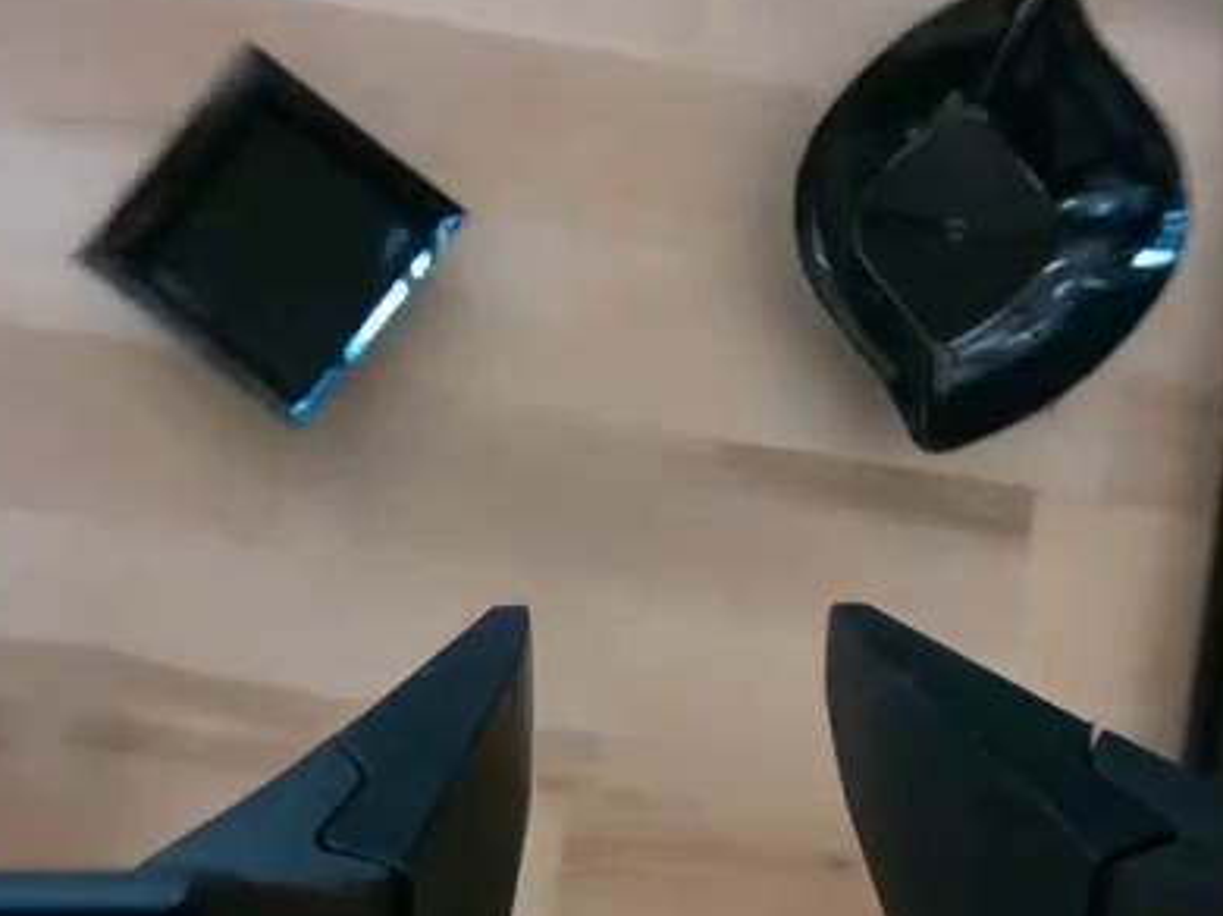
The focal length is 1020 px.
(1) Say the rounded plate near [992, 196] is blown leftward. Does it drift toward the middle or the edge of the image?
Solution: the middle
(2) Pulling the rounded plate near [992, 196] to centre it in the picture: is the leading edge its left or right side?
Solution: left
